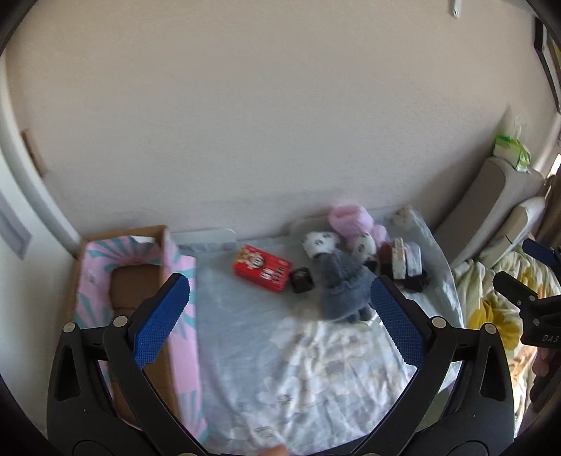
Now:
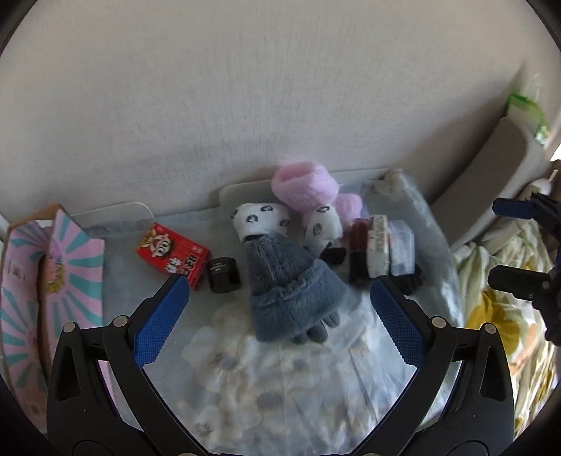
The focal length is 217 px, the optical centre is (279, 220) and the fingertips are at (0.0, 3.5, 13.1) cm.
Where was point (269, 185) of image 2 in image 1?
[327, 220]
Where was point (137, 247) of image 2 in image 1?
[234, 262]
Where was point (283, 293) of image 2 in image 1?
[349, 284]
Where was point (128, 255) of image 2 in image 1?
[218, 269]
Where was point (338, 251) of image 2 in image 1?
[372, 263]
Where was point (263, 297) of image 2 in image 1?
[336, 287]
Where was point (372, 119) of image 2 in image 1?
[393, 174]
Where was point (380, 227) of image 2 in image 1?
[399, 245]
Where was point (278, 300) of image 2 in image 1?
[346, 288]
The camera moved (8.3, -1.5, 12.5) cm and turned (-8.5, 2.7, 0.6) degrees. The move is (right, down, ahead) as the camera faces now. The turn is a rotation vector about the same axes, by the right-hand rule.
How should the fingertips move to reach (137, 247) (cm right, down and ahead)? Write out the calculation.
Same point in image 1: (234, 262)
Lens distortion: too large to triangulate
Estimated depth ≈ 22.9 cm
Right of the camera ≈ -17.8 cm
Down from the camera ≈ 3.4 cm
Offset = (right, down, depth) - fingertips = (-17.8, 3.4, 22.9) - (0.0, 3.5, 13.1) = (-17.8, -0.1, 9.8) cm
Between the fingers? no
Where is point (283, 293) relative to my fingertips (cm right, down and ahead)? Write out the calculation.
Same point in image 1: (349, 284)
Lens distortion: too large to triangulate
Estimated depth ≈ 20.1 cm
Right of the camera ≈ 0.3 cm
Down from the camera ≈ 7.1 cm
Offset = (right, down, depth) - fingertips = (0.3, 7.1, 20.1) - (0.0, 3.5, 13.1) = (0.3, 3.6, 7.0) cm
Between the fingers? no
